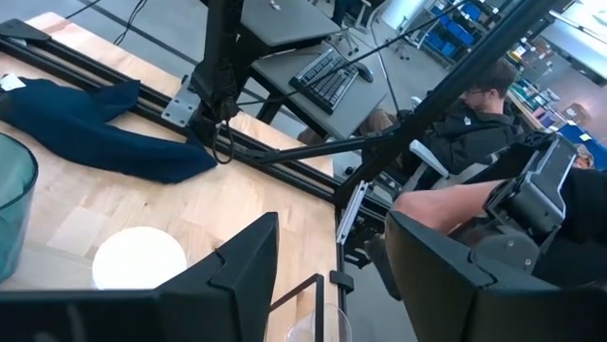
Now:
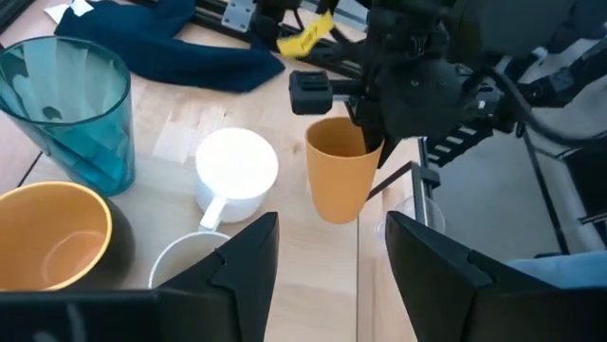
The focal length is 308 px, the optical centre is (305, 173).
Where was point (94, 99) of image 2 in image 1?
out of view
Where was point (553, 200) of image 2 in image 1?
hidden
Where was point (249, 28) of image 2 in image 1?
[188, 124]
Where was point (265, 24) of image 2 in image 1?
[203, 123]
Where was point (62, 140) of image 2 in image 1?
out of view
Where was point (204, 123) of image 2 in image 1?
[120, 212]
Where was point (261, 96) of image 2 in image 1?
[188, 189]
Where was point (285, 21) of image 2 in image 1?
[222, 123]
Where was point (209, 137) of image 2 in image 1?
[116, 234]
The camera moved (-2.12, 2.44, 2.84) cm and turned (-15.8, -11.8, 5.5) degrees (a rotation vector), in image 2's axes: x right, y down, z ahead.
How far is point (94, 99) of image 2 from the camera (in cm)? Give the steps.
In image 1: out of view, so can't triangulate
Depth by eye ≈ 28.8 cm
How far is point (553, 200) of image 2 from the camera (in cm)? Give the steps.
In image 1: hidden, so can't triangulate
Depth by eye ≈ 213.9 cm
